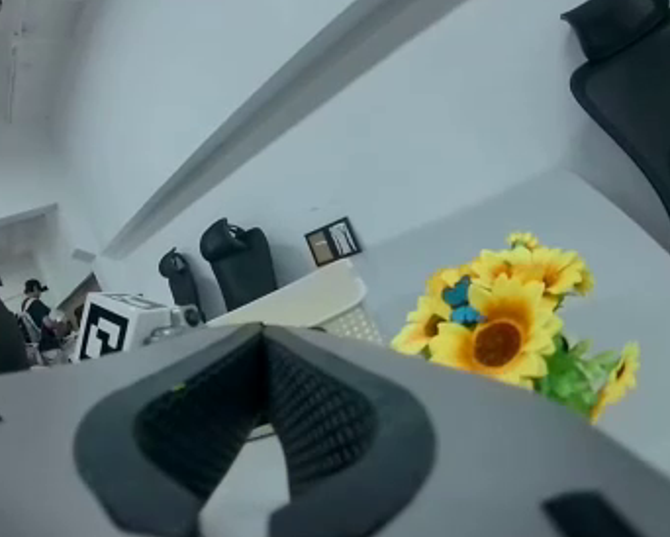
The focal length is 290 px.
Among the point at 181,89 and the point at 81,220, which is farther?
the point at 81,220

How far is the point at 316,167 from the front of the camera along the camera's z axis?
3.629 ft

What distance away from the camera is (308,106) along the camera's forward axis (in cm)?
99.4

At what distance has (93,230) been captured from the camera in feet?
6.775

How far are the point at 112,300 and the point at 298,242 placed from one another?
1.124m

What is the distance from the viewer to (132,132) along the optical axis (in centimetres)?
129.3

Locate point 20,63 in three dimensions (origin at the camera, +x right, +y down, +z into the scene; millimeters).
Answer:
(-2305, -1366, 1060)

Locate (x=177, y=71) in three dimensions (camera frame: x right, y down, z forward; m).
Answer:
(-0.683, -0.847, 0.982)

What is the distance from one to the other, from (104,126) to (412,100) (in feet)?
6.124

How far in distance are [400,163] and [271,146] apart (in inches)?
21.49

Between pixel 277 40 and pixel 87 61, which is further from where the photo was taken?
pixel 87 61

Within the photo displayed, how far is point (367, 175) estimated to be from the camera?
1.039m

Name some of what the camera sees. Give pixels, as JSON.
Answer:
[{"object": "flowers", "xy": [510, 322]}]

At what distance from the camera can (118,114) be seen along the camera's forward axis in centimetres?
128.6

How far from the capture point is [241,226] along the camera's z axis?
4.661 feet

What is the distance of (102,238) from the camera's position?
2.000 metres

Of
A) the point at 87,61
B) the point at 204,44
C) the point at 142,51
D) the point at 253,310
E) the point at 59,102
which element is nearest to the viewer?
the point at 253,310

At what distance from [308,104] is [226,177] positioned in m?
0.582
